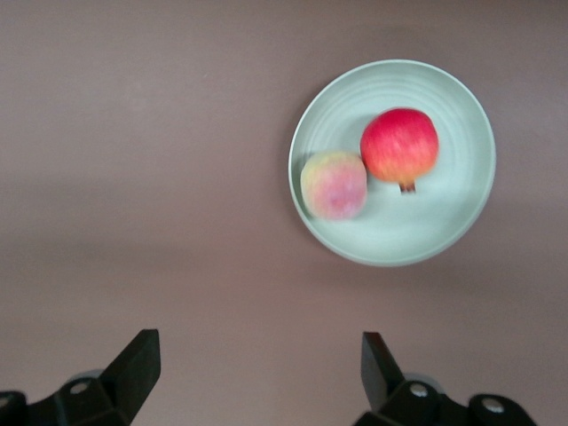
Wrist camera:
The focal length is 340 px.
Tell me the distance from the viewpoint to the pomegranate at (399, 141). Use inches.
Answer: 13.2
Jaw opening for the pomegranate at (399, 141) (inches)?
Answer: 3.1
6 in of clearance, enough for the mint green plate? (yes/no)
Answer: No.
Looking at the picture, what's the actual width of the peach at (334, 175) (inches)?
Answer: 2.6
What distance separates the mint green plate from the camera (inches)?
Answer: 16.1
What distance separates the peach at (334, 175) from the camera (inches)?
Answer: 13.7
